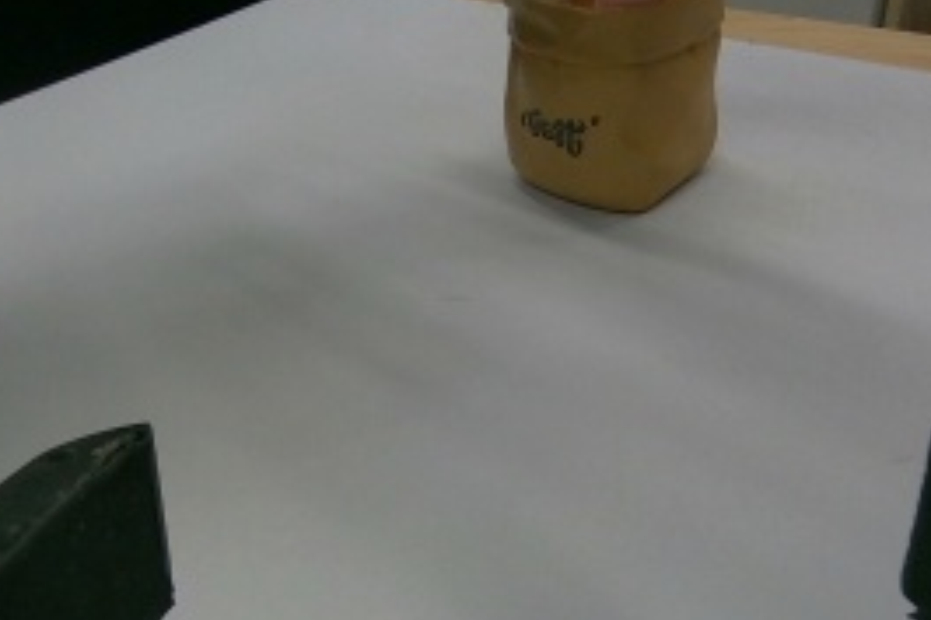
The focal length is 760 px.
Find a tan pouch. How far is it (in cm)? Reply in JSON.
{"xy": [614, 99], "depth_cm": 26.6}
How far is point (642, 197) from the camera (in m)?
0.290
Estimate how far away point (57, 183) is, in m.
0.415
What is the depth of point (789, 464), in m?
0.197
